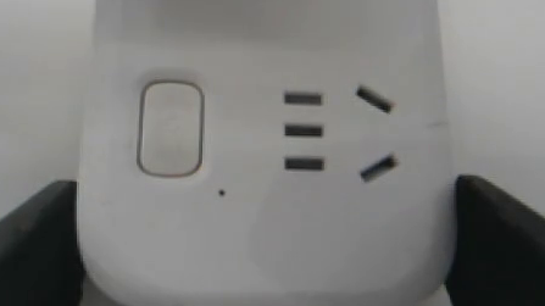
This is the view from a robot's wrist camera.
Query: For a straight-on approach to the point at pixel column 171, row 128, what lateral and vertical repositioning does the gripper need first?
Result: Left by 1.7 cm, up by 2.7 cm
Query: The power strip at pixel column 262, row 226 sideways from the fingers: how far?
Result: Left by 0.1 cm
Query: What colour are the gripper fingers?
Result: Black or very dark grey
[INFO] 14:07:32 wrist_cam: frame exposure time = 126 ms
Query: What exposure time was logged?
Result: The logged exposure time was 126 ms.
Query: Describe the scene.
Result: A close-up view shows a pale, rounded block with socket slots and a rounded button-like panel on its face. Dark gripper fingers are visible at the left and right edges. The background is plain and light grey.
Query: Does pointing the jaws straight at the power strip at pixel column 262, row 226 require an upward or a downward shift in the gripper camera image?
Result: Up
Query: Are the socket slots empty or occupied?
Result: Empty
